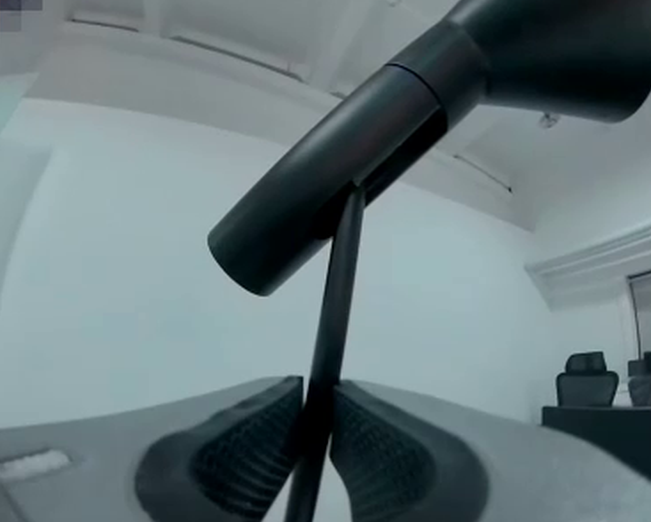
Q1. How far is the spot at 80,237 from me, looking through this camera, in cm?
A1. 100 centimetres

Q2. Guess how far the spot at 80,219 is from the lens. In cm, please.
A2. 102 centimetres

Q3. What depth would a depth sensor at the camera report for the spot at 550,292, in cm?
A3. 247 centimetres

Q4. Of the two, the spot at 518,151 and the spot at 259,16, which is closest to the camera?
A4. the spot at 259,16

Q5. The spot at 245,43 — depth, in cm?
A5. 188 centimetres

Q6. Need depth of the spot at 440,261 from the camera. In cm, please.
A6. 190 centimetres

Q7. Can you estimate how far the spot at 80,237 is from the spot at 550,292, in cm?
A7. 395 centimetres

